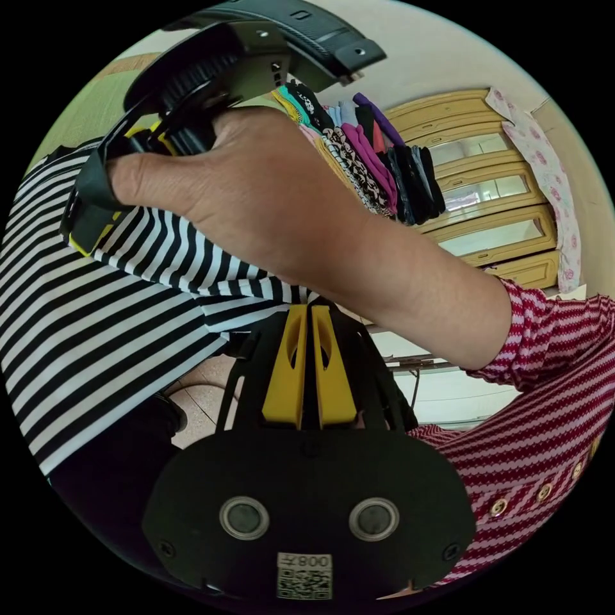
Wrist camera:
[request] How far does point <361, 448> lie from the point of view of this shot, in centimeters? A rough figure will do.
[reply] 5 cm
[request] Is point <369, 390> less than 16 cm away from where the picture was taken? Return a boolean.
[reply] true
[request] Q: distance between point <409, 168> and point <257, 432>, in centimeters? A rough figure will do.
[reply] 124 cm
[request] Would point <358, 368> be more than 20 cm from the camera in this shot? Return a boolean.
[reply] false
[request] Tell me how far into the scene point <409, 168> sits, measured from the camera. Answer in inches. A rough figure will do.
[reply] 29 in
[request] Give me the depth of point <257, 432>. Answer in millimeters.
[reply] 51 mm
